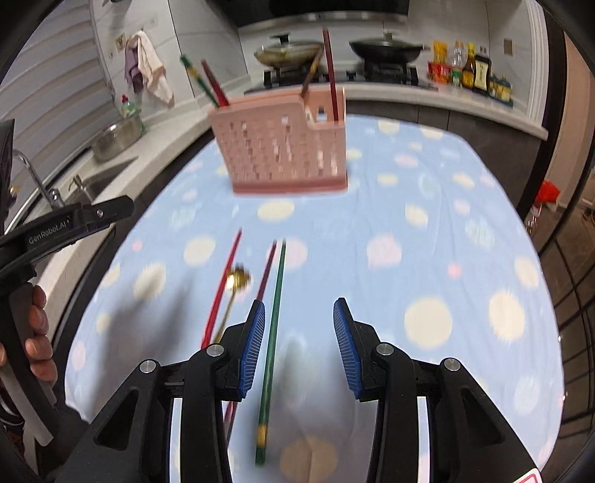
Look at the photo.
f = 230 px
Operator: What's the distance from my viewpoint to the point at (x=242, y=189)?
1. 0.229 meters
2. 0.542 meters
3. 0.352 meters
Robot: 3. 0.352 meters
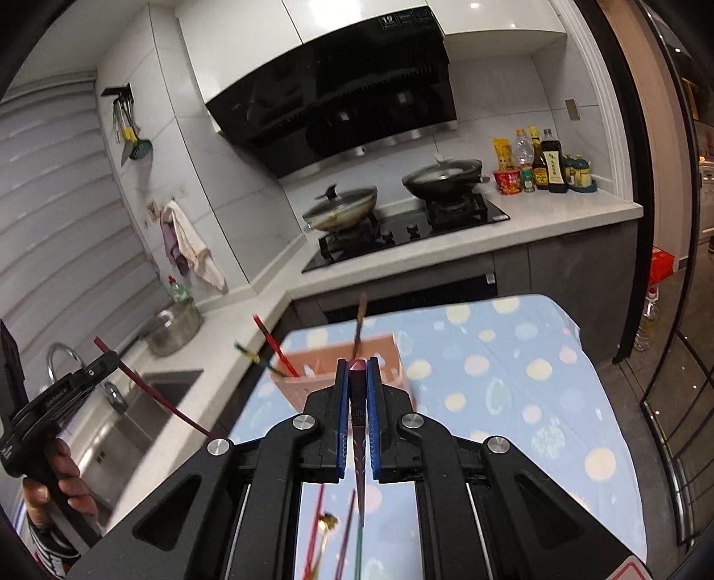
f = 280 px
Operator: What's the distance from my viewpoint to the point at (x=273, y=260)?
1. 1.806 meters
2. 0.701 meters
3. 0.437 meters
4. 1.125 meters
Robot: 4. 1.125 meters
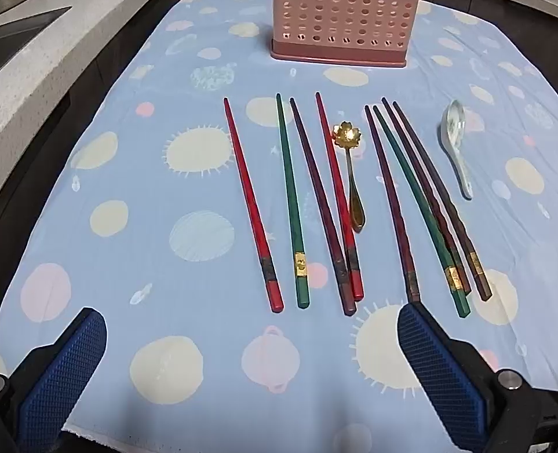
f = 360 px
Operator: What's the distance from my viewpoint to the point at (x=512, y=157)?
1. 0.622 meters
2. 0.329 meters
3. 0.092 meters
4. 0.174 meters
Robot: 2. 0.329 meters
